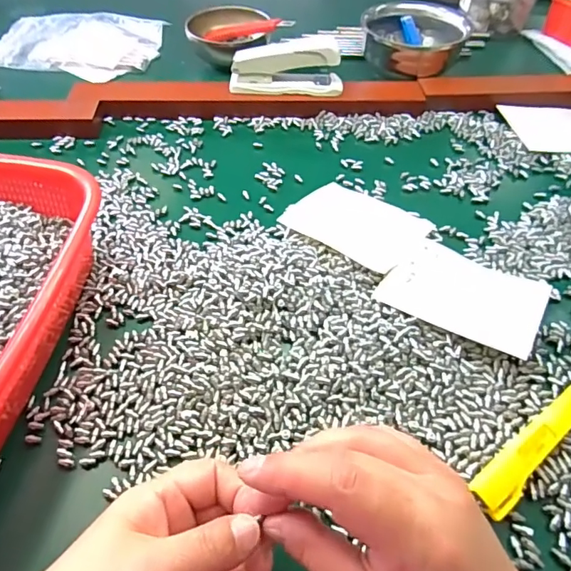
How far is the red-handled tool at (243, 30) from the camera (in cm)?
60.9
